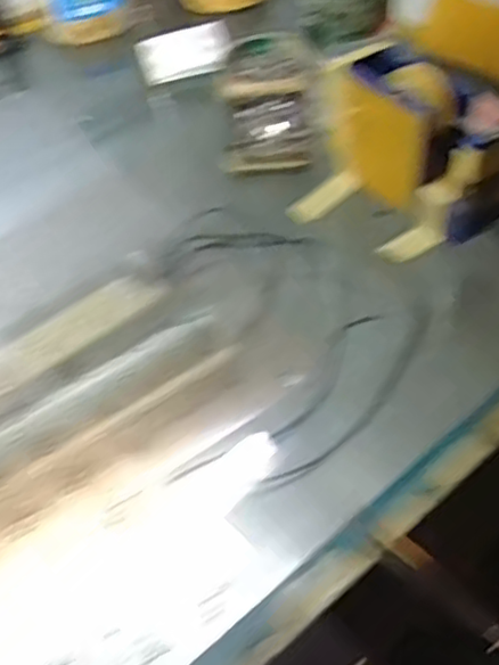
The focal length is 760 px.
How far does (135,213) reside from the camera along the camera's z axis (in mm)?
925

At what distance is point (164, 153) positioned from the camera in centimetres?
96.4

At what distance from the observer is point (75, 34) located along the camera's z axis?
731 mm

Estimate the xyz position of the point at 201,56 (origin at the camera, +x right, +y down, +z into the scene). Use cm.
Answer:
(-4.2, -24.2, 65.9)

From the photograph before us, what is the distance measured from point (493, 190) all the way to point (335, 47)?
15.2 centimetres

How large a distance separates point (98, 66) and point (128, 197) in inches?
7.19

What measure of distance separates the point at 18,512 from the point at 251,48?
450 millimetres

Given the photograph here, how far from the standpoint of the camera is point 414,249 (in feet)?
1.637

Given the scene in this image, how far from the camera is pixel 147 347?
427 mm

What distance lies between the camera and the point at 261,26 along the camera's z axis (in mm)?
754

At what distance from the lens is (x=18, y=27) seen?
731 millimetres

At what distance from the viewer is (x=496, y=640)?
29.8 cm

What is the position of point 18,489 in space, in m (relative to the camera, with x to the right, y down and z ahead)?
(-0.119, 0.081, 0.391)

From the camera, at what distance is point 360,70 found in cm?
49.0

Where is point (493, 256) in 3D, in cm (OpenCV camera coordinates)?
(24.1, -7.5, 74.2)

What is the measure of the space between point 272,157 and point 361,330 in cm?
20.4
